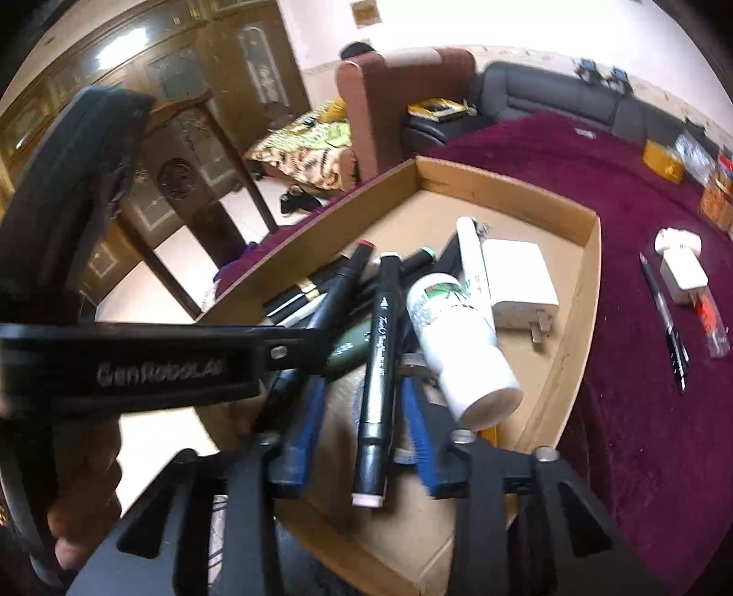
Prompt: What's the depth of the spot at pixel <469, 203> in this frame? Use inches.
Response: Close to 10.6 inches.

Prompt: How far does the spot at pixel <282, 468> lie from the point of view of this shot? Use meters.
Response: Maybe 0.070 meters.

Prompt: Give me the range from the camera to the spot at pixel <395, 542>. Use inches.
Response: Roughly 4.1 inches from the viewpoint.

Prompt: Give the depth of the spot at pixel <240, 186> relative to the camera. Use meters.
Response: 2.539 meters, roughly.

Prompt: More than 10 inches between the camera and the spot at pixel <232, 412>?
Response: no

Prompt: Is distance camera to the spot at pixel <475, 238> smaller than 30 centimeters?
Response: yes

